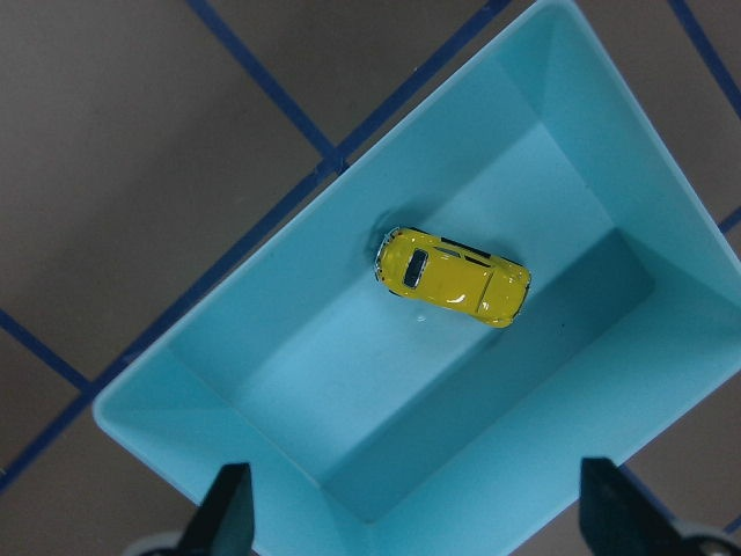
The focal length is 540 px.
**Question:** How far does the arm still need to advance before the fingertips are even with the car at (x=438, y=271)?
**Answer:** 192mm.

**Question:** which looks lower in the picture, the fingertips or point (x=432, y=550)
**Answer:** Point (x=432, y=550).

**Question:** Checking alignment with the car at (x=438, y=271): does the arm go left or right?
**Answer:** Right.

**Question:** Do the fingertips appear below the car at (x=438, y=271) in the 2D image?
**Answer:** Yes.

